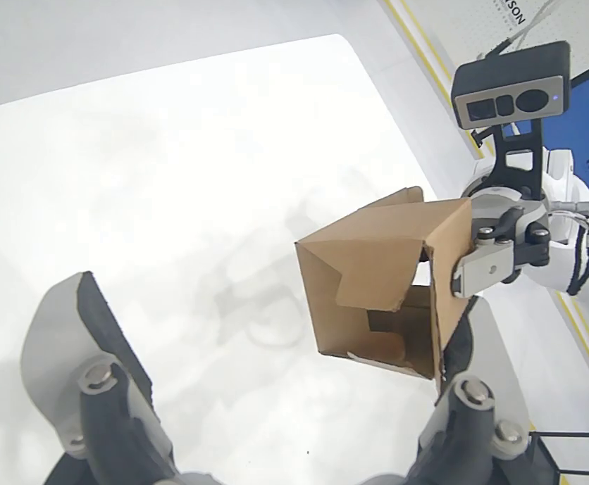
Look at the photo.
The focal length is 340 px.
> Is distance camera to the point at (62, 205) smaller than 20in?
yes
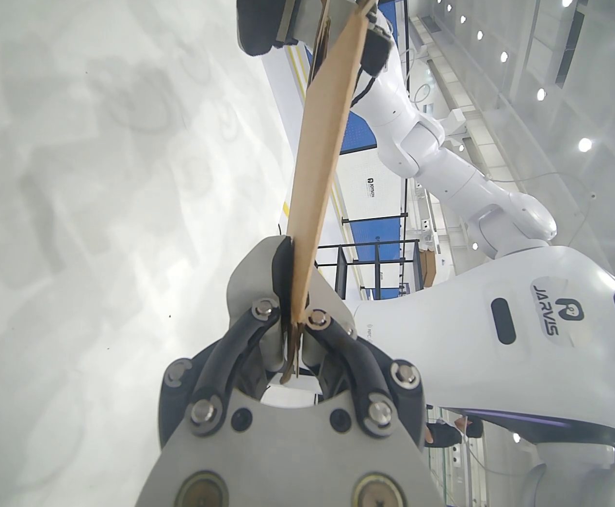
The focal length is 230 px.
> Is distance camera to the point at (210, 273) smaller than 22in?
yes
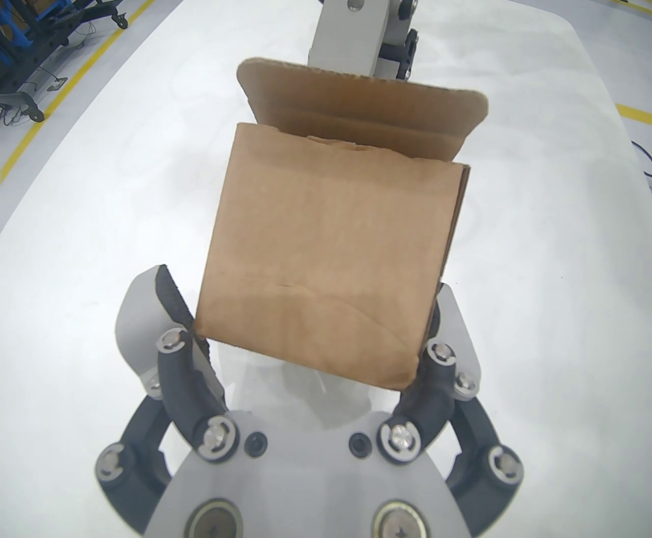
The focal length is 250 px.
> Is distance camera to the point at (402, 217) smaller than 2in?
no
